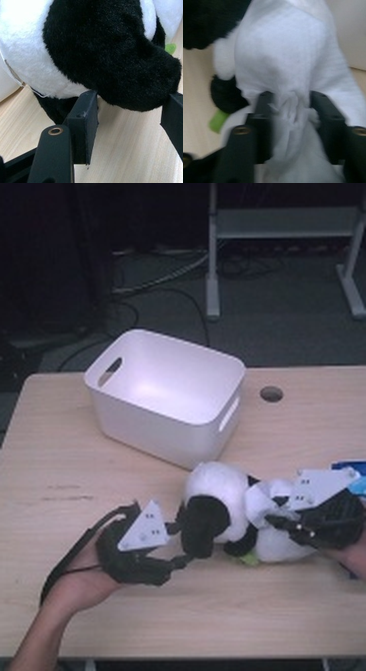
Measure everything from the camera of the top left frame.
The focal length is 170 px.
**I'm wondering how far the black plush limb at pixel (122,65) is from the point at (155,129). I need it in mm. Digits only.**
109

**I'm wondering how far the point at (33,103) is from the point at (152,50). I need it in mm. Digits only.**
201

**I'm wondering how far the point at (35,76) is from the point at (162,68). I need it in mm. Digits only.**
92

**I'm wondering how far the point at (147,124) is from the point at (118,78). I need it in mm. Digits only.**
108

